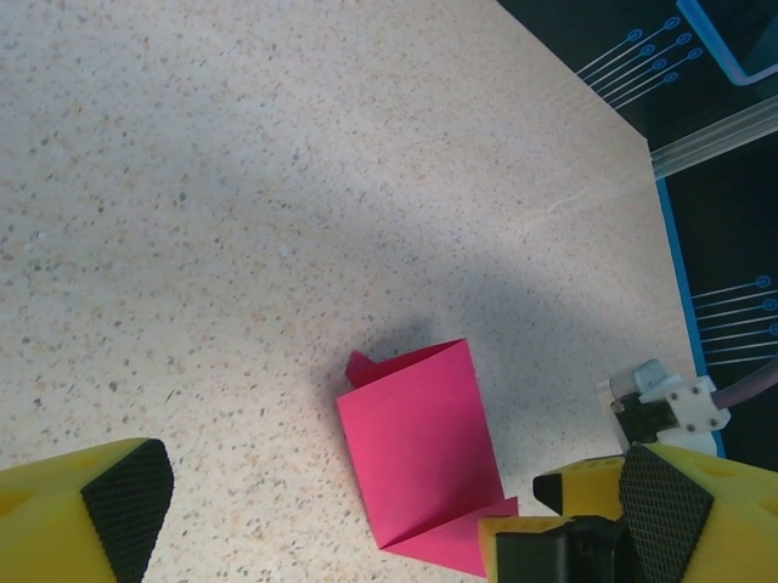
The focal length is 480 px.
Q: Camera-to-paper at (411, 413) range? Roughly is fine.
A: 28 centimeters.
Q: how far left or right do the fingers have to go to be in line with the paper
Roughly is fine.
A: 1 centimeter to the right.
